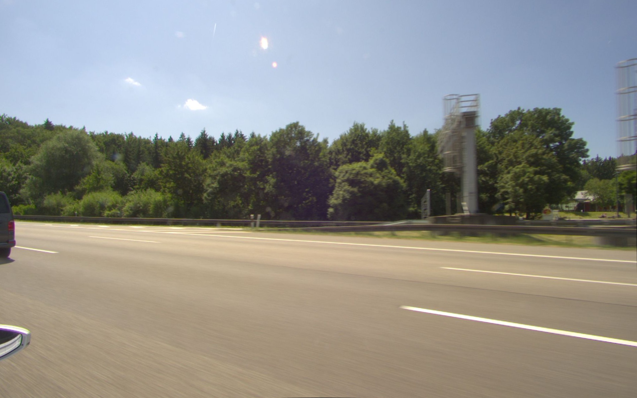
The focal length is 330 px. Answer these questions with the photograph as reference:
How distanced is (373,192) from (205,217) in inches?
822

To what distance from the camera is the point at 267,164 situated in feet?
130

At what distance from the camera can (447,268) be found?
8.10m

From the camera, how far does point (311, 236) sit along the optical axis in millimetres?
17528

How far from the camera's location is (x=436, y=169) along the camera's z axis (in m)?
44.3

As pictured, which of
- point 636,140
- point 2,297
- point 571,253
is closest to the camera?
point 2,297

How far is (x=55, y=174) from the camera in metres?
56.7

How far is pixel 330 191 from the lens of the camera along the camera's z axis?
35856mm

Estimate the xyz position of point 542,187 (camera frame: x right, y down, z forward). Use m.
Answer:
(28.74, -2.23, 41.86)

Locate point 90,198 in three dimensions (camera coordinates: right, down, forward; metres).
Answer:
(-32.39, -0.86, 46.25)

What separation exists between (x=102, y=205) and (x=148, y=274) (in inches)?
1867

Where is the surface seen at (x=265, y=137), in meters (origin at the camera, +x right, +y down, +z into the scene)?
(-6.59, -8.00, 40.23)

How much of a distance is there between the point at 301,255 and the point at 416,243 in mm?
6116

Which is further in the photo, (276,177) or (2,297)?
(276,177)

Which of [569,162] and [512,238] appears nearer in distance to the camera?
[512,238]

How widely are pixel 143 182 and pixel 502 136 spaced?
75761 mm

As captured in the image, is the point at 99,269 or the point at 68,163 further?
the point at 68,163

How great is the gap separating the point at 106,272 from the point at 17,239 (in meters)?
3.40

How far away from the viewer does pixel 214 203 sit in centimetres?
4006

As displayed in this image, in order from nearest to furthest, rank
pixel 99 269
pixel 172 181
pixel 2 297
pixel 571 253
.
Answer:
pixel 2 297 → pixel 99 269 → pixel 571 253 → pixel 172 181

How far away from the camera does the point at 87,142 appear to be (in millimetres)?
60201

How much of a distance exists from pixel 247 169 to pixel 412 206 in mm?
21453

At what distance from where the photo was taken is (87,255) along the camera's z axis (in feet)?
34.0
